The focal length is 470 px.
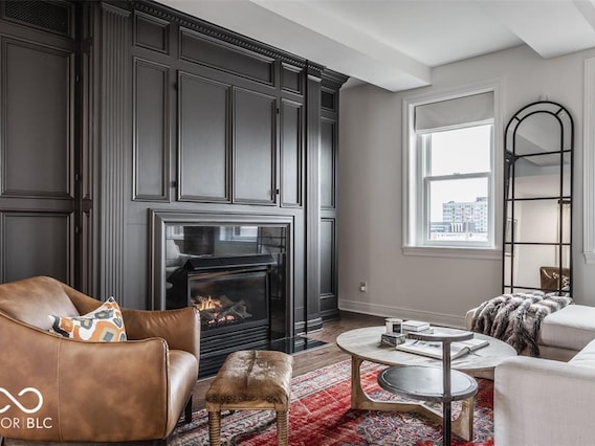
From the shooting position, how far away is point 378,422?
8.16ft

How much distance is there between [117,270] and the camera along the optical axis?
10.1ft

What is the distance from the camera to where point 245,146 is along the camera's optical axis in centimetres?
391

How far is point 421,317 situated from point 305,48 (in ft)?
9.69

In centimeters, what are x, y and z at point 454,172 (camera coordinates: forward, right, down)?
(489, 163, -53)

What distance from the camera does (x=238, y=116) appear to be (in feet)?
12.6

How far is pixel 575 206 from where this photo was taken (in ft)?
13.2

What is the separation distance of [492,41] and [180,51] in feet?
9.11

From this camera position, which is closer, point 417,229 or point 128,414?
point 128,414

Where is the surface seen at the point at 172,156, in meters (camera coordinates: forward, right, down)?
(3.41, -0.92, -0.49)

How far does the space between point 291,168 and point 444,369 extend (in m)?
2.79

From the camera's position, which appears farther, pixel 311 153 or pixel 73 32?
pixel 311 153

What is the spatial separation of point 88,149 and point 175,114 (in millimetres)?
681

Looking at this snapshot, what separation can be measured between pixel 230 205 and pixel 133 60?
1.29 meters

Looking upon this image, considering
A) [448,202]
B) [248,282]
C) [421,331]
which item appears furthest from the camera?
[448,202]

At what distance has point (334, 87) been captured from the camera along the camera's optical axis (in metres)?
5.17

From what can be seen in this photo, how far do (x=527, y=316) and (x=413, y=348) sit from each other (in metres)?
1.19

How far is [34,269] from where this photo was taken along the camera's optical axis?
9.81 feet

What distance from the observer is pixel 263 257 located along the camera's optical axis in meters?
4.10

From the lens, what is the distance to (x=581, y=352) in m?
2.32

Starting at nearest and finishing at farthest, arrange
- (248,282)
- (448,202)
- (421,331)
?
(421,331) < (248,282) < (448,202)

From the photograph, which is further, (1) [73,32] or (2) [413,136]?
(2) [413,136]

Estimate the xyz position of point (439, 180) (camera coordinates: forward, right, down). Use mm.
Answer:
(5001, 1510, -452)
